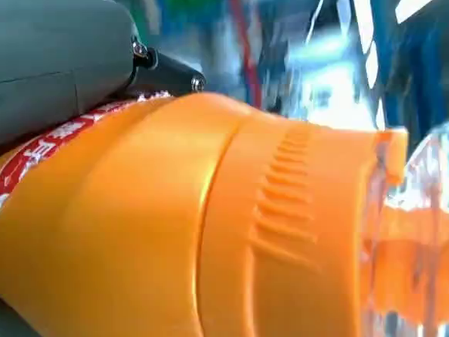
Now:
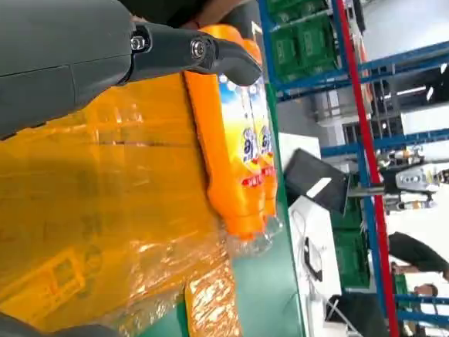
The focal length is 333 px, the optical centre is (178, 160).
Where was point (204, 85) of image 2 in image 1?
hidden
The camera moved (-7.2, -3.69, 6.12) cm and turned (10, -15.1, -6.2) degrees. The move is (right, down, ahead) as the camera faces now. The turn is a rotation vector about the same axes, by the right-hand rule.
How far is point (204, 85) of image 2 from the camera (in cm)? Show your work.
In image 1: hidden, so can't triangulate
Depth ≈ 41.0 cm
